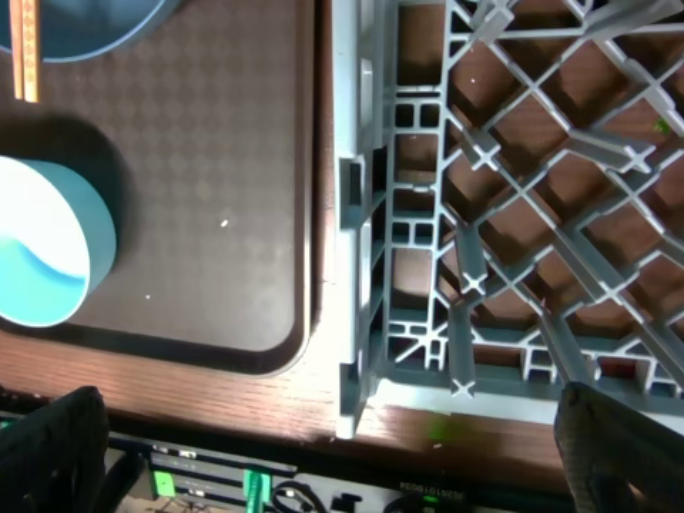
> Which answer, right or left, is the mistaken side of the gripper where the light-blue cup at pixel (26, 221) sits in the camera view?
right
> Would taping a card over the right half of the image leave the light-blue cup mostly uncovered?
yes
